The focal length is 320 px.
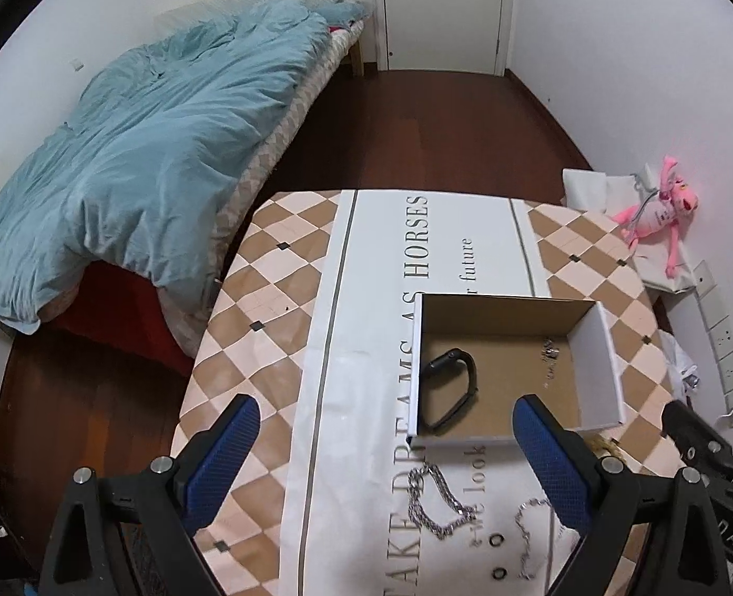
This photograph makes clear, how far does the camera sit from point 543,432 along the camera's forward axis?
83mm

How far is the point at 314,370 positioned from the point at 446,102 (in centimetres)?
179.1

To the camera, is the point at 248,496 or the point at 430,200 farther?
the point at 430,200

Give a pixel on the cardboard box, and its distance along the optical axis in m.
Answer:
[600,366], 0.231 m

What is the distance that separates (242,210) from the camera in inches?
20.74

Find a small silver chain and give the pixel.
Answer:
[550, 359]

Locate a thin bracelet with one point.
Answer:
(526, 538)

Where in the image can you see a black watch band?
[449, 388]

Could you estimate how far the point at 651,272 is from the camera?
613 mm

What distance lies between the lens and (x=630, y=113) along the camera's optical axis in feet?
2.276

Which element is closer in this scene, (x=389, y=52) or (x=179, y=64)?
(x=179, y=64)

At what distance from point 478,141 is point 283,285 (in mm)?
1311

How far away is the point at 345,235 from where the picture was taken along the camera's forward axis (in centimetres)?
41.0

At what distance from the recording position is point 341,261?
388 mm

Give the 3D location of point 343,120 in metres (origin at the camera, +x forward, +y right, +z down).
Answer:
(1.480, -0.130, -0.910)

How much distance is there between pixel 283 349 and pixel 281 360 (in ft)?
0.042

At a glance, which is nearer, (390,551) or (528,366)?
(390,551)

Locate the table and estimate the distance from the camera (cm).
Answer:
[256,314], 35.5 cm

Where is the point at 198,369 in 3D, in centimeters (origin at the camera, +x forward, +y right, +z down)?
(32.4, -19.1, 7.9)

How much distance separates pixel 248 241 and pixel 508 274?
0.340 meters

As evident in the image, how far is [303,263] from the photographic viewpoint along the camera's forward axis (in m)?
0.391

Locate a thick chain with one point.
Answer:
(437,505)

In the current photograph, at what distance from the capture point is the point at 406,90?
1.677 meters
